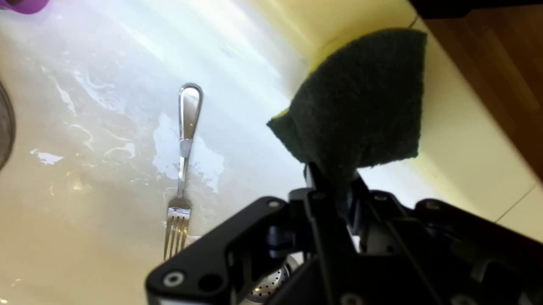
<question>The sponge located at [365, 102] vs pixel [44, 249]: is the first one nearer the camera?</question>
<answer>yep</answer>
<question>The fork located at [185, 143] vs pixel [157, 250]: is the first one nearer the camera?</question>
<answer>yep</answer>
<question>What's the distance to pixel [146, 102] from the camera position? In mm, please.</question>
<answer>About 330 mm from the camera.</answer>
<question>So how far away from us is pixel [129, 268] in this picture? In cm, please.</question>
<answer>Pixel [129, 268] sits about 40.4 cm away.</answer>
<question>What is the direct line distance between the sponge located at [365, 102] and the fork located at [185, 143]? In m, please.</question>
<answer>Around 0.243 m.</answer>
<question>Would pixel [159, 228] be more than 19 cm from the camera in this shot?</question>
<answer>yep</answer>
